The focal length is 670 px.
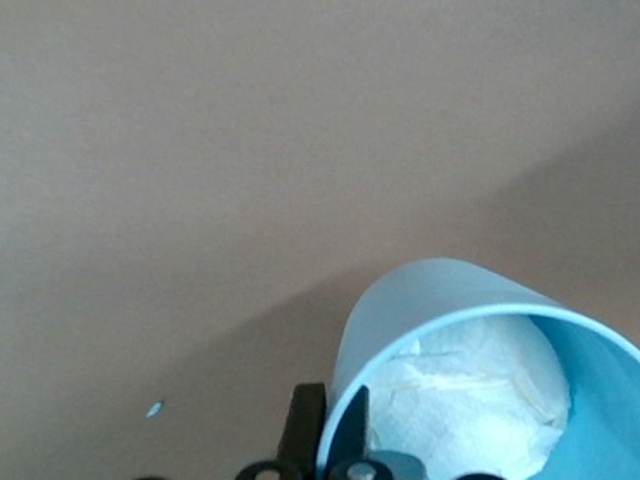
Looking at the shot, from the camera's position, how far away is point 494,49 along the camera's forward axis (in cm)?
25.7

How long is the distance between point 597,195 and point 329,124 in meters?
0.117

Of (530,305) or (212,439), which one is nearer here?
(530,305)

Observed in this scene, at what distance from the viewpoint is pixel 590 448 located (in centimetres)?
17.3

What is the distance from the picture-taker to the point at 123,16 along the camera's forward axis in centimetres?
25.5

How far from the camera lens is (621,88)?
26.0 centimetres

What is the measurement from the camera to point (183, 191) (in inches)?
10.67

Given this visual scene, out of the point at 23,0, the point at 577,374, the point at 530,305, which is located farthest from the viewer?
the point at 23,0

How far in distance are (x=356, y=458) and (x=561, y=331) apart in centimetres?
9.1

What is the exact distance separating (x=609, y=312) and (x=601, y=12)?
0.418ft

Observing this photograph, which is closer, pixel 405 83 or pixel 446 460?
pixel 446 460

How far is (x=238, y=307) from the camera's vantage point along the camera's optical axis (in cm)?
28.2

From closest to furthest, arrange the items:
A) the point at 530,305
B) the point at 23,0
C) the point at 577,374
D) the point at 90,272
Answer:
the point at 530,305 → the point at 577,374 → the point at 23,0 → the point at 90,272

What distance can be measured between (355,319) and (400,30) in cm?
12.5

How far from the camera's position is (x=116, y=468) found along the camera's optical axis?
301 millimetres

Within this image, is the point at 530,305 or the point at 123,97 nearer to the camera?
the point at 530,305

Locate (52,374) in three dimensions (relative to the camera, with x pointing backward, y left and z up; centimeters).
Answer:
(-29.0, 11.0, -5.4)

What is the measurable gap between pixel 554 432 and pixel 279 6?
0.587 ft

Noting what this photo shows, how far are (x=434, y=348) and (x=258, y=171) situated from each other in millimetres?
113

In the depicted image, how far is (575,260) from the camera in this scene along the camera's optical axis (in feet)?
0.912

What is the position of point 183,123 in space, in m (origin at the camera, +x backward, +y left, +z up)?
(-0.264, 0.054, 0.046)

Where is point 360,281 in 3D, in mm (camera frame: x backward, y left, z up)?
(-280, -17, -17)

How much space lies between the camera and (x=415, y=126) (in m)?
0.264
